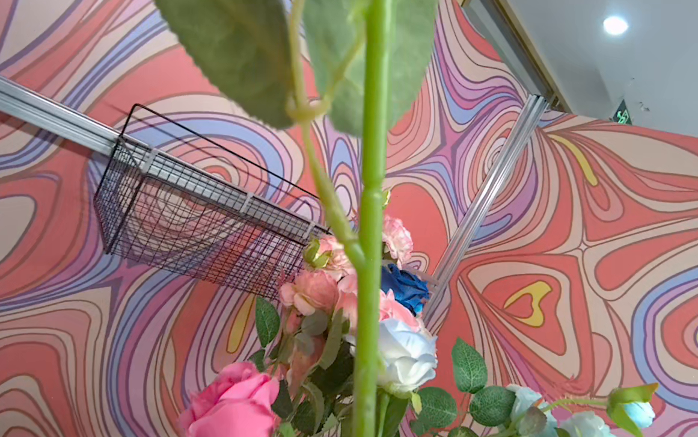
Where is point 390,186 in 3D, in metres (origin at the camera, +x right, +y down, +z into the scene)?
(0.091, -0.062, 0.872)

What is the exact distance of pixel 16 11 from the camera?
0.467 meters

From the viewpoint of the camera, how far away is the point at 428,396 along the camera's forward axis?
34.4cm

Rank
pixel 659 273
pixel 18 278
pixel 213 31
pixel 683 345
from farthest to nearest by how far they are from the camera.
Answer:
pixel 659 273 → pixel 683 345 → pixel 18 278 → pixel 213 31

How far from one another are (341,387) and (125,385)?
19.42 inches

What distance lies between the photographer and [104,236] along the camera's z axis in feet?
1.902

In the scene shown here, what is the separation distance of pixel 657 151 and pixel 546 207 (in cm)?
22.5

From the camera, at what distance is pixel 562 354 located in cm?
79.0

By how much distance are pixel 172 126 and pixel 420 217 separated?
1.846 ft

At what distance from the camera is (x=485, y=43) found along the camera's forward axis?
0.893 metres

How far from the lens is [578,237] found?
0.845 m

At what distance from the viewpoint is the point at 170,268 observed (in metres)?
0.659

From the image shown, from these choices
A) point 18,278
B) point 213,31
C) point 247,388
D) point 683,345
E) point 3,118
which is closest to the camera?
point 213,31

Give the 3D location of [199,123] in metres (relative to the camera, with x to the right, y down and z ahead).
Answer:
(-0.222, -0.131, 0.619)

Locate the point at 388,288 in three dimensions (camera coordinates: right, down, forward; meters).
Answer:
(0.044, 0.073, 0.438)

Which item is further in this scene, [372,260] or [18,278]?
[18,278]

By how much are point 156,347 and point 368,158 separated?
0.729 m

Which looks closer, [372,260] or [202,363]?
[372,260]

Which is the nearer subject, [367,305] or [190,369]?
[367,305]

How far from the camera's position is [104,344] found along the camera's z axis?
2.084 feet

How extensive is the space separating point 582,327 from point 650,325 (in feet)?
0.369

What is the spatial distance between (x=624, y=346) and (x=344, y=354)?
2.089 ft

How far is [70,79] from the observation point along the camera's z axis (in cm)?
51.3
